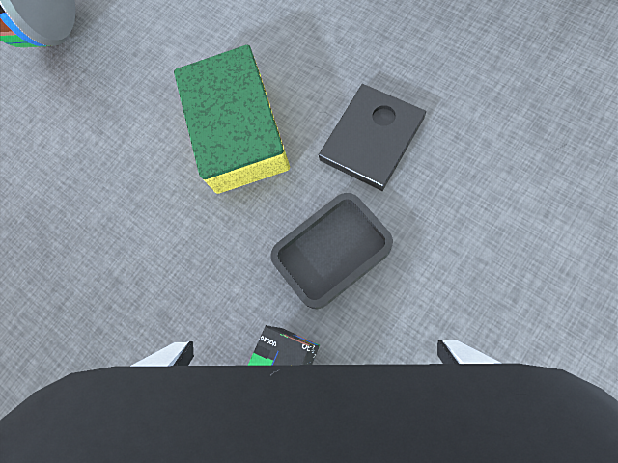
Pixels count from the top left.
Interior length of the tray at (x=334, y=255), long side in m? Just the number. 0.06
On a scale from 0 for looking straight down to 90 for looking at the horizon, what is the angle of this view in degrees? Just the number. 16
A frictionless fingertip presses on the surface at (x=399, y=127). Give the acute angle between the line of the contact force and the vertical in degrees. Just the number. 0
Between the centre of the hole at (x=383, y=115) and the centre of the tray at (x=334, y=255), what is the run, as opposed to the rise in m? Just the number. 0.10
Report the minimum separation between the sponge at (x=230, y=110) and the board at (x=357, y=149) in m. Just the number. 0.02
